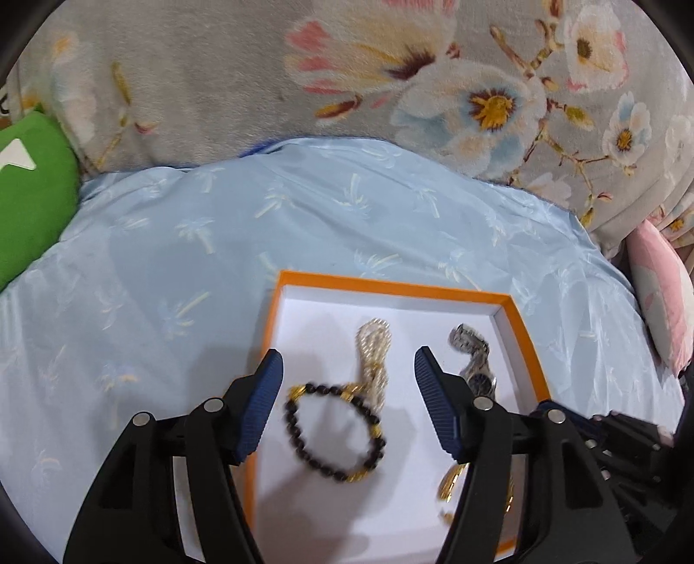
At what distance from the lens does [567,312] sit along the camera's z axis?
244 mm

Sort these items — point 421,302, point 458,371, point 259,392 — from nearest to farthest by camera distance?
1. point 259,392
2. point 458,371
3. point 421,302

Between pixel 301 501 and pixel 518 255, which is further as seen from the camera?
pixel 518 255

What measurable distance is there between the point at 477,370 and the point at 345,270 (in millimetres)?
140

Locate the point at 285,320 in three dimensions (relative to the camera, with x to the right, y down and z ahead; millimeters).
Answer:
(-46, 29, 195)

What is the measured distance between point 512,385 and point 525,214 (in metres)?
0.278

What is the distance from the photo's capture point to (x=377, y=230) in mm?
260

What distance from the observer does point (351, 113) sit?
27.6cm

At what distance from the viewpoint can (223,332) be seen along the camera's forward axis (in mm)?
176

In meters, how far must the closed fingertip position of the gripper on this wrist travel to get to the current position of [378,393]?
0.056

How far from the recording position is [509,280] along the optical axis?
0.258 metres

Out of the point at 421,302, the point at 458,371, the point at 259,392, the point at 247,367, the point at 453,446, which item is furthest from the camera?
the point at 421,302

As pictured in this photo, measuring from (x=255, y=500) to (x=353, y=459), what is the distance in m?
0.065

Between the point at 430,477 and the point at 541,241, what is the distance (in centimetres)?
33.5

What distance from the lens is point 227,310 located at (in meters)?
0.188

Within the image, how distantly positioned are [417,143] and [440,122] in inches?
1.70

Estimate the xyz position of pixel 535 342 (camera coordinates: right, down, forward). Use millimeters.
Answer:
(191, 62, 217)

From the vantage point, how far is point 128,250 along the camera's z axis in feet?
0.630

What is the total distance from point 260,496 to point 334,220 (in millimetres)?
240

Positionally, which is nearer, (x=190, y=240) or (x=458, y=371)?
(x=458, y=371)

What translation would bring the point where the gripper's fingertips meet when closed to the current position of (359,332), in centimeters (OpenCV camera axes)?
(1.0, 0.3, 6.4)

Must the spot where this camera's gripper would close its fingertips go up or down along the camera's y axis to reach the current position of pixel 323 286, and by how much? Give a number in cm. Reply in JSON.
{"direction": "up", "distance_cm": 3.1}

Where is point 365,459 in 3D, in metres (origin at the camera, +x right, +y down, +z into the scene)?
(0.011, 0.108, 0.135)

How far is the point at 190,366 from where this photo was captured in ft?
0.500

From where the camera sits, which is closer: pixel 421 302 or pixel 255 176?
pixel 421 302

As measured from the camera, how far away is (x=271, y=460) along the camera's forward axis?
0.126 metres

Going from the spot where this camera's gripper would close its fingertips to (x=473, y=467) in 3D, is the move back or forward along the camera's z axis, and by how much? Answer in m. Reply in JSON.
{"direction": "back", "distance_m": 0.080}
